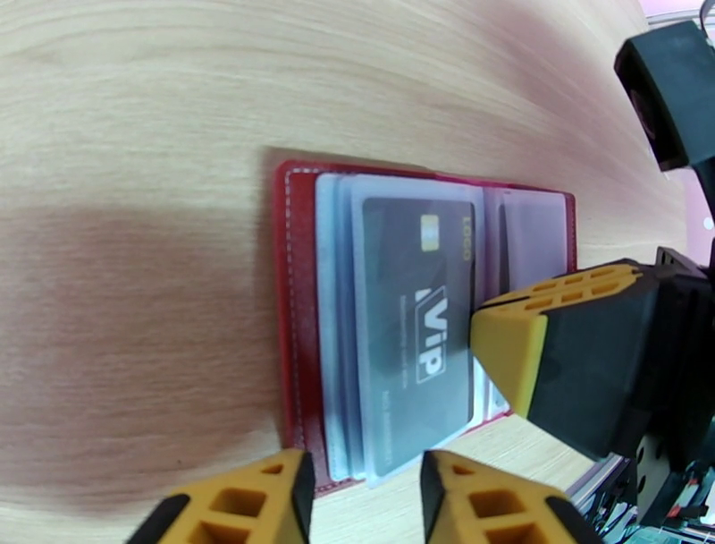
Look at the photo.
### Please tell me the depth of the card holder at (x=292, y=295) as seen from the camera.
The range from the camera to the card holder at (x=292, y=295) is 10.3 centimetres.

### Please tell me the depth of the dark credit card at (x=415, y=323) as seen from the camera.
The range from the camera to the dark credit card at (x=415, y=323) is 11.6 centimetres.

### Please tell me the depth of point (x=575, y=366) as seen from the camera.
The range from the camera to point (x=575, y=366) is 9.4 centimetres.

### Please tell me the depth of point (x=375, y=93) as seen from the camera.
The range from the camera to point (x=375, y=93) is 11.5 centimetres.

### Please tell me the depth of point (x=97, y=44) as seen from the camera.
The range from the camera to point (x=97, y=44) is 6.7 centimetres.

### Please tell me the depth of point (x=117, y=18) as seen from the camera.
The range from the camera to point (x=117, y=18) is 6.8 centimetres.

